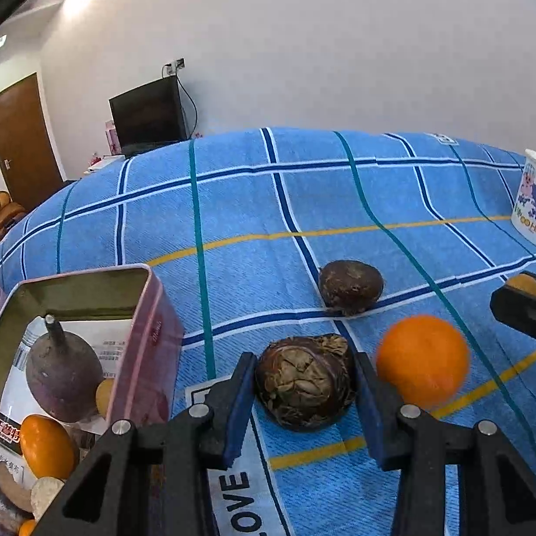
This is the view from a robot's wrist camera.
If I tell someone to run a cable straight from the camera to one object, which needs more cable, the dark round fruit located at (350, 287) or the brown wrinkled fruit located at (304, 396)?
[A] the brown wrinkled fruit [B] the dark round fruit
B
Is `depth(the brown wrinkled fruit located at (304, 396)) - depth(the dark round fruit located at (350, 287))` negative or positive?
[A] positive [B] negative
B
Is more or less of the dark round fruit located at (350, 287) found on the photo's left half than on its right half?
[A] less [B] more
A
